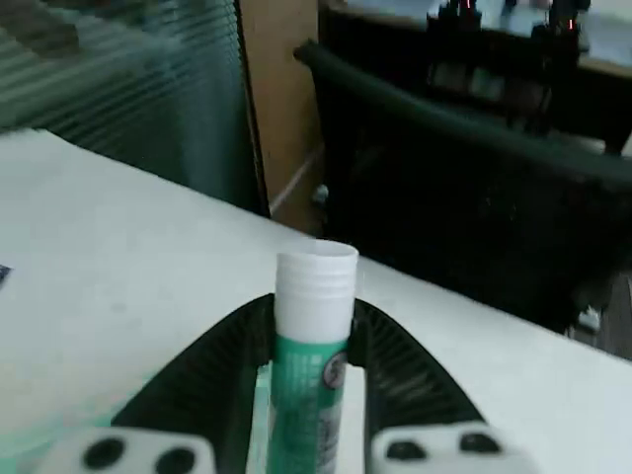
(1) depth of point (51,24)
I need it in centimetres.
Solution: Roughly 76.0 centimetres
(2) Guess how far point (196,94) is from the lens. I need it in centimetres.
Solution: Roughly 114.8 centimetres
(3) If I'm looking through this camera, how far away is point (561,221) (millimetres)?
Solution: Roughly 558 millimetres
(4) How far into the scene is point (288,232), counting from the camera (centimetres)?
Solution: Roughly 62.5 centimetres
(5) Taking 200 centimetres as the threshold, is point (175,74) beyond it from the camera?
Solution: No
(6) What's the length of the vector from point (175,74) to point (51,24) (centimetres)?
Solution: Roughly 32.4 centimetres
